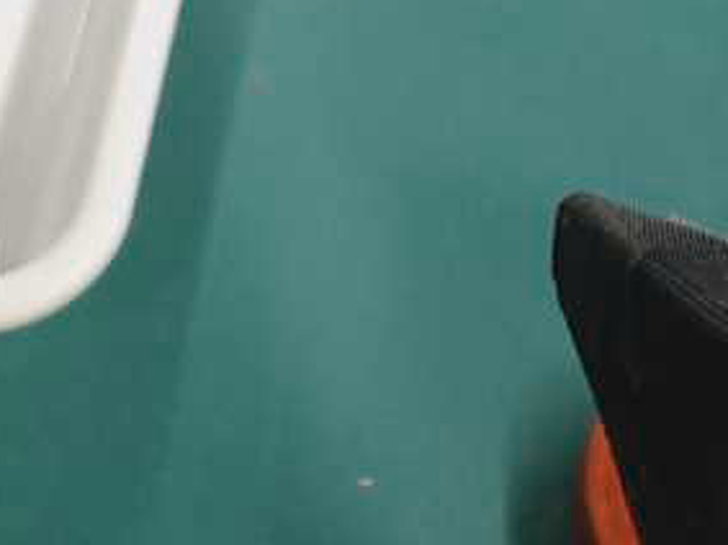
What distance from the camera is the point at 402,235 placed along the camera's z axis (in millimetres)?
371

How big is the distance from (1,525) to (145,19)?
4.30 inches

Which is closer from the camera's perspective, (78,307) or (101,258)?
(101,258)

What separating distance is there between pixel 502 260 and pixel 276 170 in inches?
2.18

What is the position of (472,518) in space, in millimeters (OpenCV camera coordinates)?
(22, 50, 341)

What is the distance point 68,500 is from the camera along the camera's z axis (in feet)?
1.10

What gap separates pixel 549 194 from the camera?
0.38 m

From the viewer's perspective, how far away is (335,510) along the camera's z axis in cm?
33.9

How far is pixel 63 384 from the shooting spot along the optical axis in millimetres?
346

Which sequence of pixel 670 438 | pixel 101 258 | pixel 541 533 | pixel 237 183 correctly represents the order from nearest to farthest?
pixel 670 438, pixel 101 258, pixel 541 533, pixel 237 183

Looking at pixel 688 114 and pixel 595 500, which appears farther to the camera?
pixel 688 114

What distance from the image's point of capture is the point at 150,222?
0.37m

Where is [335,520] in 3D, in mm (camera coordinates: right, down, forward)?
(-6, 51, 338)

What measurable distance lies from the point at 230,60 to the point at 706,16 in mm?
118

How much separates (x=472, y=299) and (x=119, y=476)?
8.7cm

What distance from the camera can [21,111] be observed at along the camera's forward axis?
37.5 cm

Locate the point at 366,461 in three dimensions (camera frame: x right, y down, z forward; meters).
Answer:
(0.000, 0.039, 0.345)

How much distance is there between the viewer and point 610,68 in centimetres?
39.7

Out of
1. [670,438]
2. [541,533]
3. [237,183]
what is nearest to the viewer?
[670,438]

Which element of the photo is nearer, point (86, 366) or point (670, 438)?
point (670, 438)

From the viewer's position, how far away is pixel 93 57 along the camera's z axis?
1.243 feet

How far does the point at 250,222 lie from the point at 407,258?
1.42 inches
